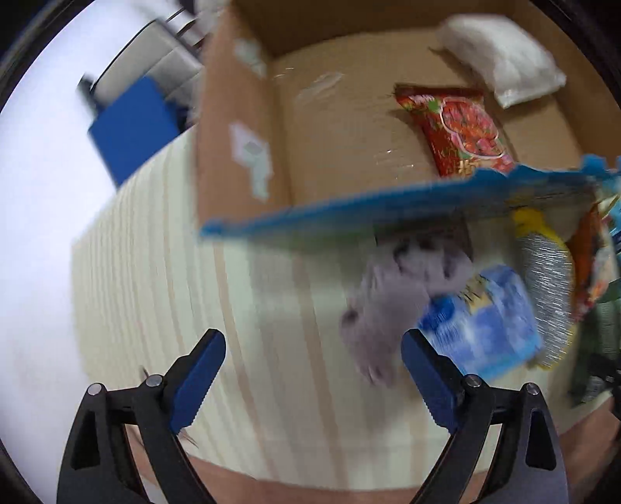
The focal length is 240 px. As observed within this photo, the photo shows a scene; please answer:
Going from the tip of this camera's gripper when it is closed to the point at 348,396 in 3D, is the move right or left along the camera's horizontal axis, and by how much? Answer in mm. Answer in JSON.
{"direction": "right", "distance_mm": 30}

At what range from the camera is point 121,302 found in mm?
274

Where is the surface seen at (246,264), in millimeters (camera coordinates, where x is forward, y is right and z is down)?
(200, -56, -1)

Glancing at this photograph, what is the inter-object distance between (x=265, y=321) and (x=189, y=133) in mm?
242

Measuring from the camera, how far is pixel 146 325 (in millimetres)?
251

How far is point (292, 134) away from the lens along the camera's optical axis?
179mm

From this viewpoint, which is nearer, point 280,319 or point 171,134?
point 280,319

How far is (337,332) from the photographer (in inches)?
6.78

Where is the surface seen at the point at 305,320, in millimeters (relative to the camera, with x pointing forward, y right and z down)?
(181, -5, 43)

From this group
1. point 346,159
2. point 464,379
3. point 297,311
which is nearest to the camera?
point 464,379

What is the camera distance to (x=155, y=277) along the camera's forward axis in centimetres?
24.3

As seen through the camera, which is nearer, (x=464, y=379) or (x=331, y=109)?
(x=464, y=379)

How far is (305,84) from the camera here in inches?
6.94

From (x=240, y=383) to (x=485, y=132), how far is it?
29.4 centimetres

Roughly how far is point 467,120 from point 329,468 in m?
0.320

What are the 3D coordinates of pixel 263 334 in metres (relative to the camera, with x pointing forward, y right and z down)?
(0.193, -0.041, 0.059)

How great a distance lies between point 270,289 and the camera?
192 millimetres

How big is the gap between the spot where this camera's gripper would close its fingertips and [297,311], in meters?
0.054

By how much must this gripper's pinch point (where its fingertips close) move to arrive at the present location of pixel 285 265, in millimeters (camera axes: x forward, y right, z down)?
(57, -20, -34)

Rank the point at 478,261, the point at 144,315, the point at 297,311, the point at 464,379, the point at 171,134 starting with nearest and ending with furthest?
the point at 464,379, the point at 478,261, the point at 297,311, the point at 144,315, the point at 171,134

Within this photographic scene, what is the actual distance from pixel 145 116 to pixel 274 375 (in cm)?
79.4

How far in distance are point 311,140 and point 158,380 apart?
7.35 inches

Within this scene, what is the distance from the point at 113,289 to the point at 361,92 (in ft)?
1.395

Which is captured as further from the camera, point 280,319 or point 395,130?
point 280,319

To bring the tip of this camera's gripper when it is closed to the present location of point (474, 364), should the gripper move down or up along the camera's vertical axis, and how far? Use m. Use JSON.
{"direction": "down", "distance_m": 0.029}

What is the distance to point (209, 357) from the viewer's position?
0.288ft

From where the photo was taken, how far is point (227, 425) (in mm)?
210
